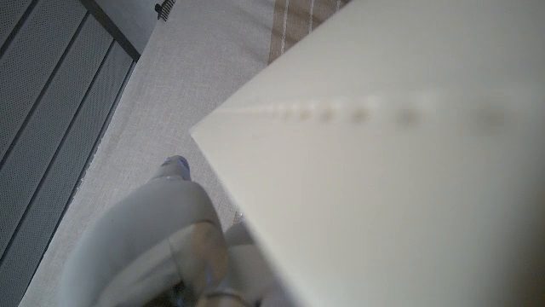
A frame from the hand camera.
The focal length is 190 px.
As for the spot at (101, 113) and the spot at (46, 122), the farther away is the spot at (101, 113).
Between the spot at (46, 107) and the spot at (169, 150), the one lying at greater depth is the spot at (46, 107).
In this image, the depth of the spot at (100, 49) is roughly 126.2 centimetres.
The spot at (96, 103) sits 125.8 centimetres from the camera.
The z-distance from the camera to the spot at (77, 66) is 114.4 centimetres.
